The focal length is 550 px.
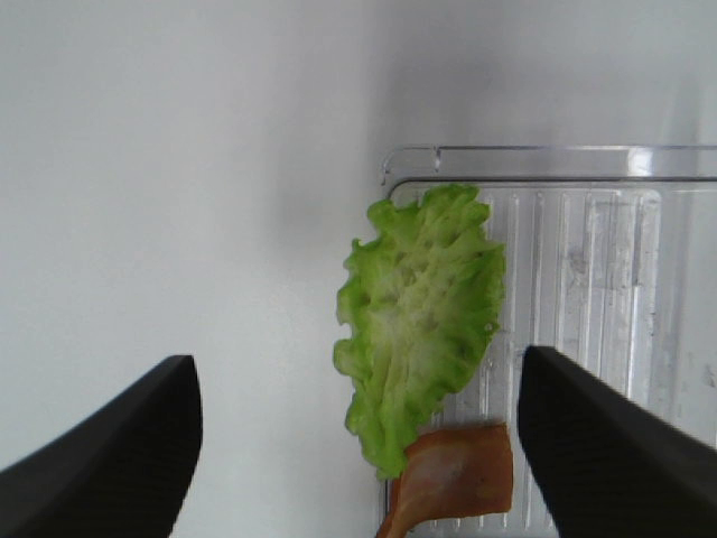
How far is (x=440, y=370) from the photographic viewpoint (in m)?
0.25

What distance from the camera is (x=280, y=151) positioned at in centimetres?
24.8

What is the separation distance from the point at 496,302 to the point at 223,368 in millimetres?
130

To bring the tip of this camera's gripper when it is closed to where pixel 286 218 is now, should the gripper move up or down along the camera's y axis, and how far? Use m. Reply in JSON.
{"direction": "up", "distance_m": 0.044}

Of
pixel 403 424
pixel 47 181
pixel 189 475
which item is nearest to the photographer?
pixel 189 475

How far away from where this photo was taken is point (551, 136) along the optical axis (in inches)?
9.79

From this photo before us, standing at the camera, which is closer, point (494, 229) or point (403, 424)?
point (403, 424)

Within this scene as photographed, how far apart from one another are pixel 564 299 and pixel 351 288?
5.12 inches

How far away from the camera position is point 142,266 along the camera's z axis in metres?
0.25

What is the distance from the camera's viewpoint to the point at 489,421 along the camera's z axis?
265 mm

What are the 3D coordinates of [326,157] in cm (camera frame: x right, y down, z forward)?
(-1.3, -3.9, 24.8)

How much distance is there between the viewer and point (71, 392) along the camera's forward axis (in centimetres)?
26.0

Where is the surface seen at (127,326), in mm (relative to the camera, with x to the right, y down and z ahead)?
(-106, 38, 256)

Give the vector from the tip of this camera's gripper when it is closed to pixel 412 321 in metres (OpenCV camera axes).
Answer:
(0.023, -0.001, 0.100)

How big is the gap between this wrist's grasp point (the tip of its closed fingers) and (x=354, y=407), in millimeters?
54

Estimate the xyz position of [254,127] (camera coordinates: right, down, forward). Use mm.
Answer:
(-45, -52, 246)

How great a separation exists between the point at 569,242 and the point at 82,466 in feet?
0.74

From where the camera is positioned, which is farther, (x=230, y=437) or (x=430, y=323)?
(x=230, y=437)

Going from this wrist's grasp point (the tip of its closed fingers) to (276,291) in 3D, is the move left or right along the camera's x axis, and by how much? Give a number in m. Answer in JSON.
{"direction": "left", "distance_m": 0.037}

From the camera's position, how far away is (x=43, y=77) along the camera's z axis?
24.2cm

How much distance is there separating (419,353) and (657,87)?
0.16 meters

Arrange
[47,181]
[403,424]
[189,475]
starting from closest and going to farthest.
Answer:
[189,475] < [403,424] < [47,181]

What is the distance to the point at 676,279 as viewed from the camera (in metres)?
0.26

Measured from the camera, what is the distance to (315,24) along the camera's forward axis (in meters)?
0.24

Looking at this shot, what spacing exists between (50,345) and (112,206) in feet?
0.23

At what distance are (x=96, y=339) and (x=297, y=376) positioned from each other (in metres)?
0.09
